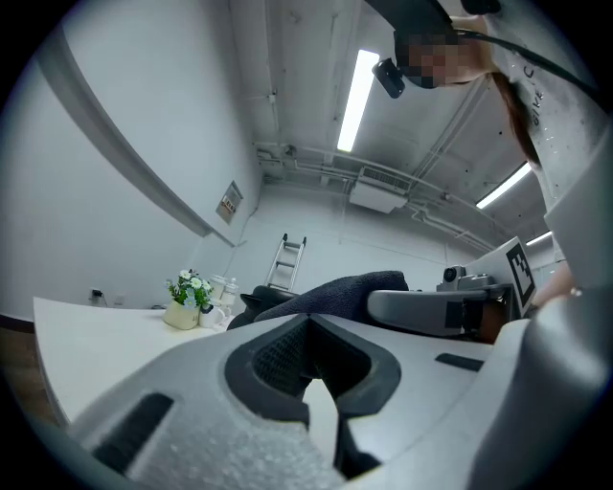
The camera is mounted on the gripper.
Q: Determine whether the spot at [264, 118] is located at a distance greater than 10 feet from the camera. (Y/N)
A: N.
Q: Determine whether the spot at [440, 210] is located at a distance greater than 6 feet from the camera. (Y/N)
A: Y.
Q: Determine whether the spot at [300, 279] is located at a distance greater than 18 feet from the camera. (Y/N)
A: N.
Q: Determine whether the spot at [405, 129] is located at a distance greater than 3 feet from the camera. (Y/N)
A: Y.
